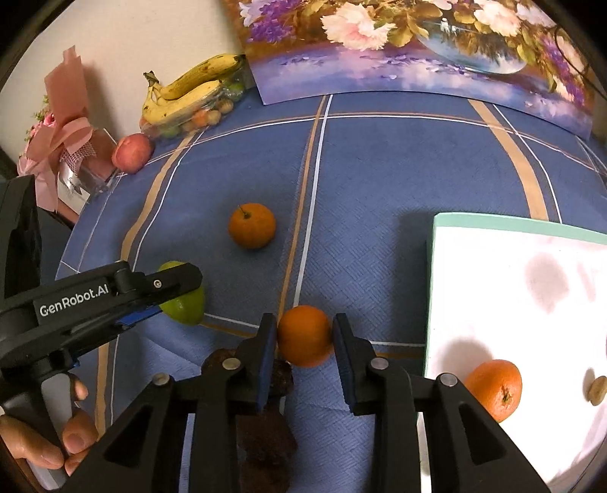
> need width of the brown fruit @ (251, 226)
1.4 inches.
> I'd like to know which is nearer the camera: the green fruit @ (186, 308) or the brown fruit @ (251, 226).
The green fruit.
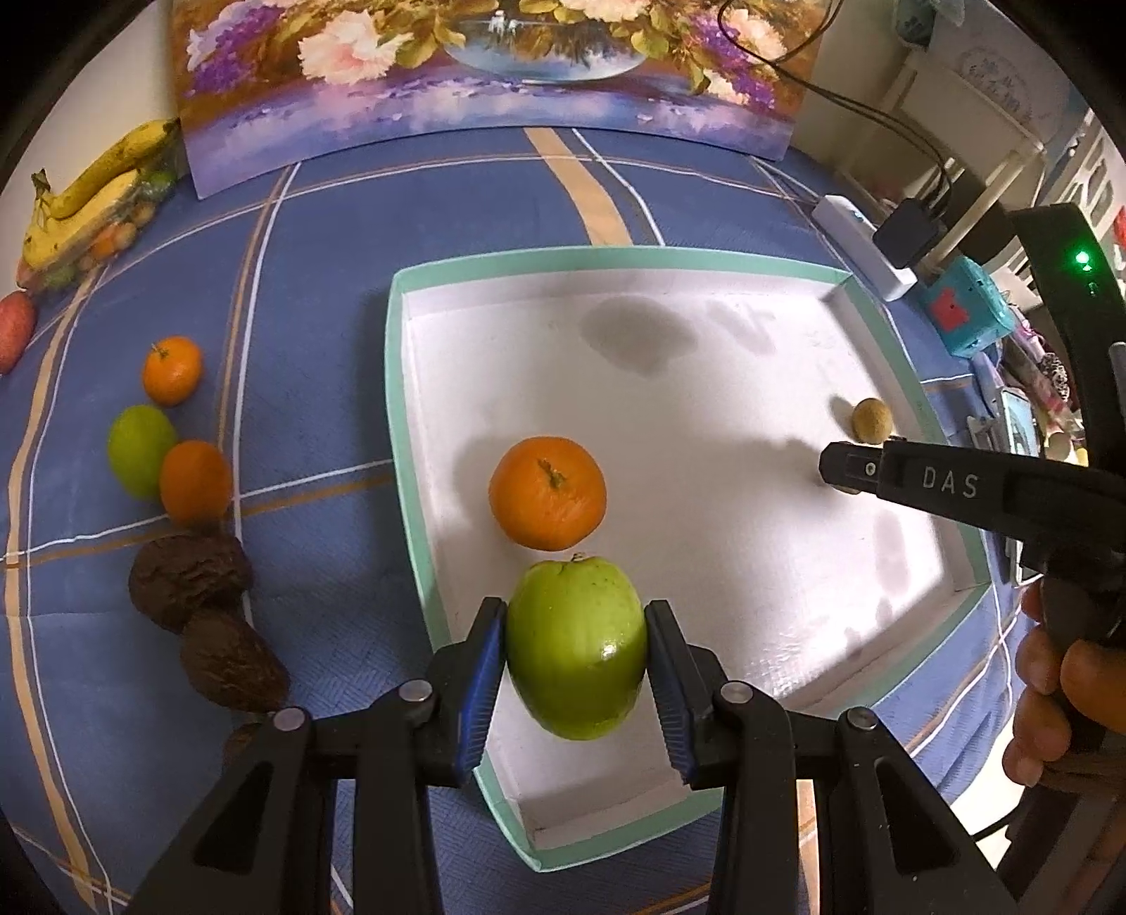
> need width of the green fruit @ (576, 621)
1.4 inches.
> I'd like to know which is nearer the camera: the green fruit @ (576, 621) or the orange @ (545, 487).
The green fruit.
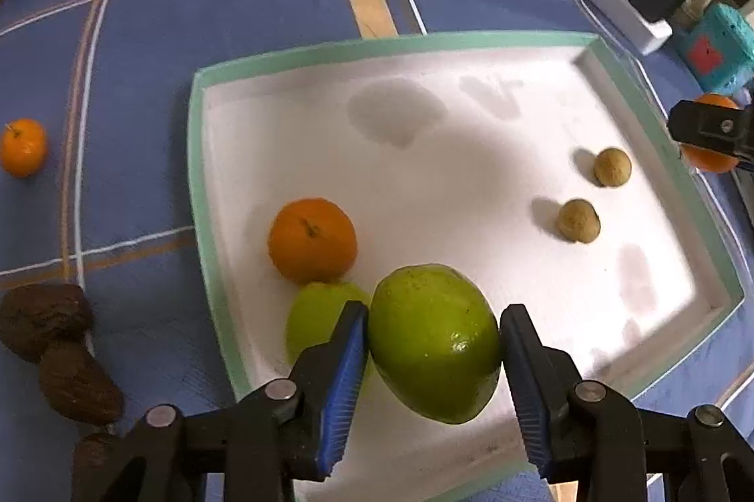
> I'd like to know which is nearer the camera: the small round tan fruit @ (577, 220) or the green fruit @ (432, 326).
The green fruit.
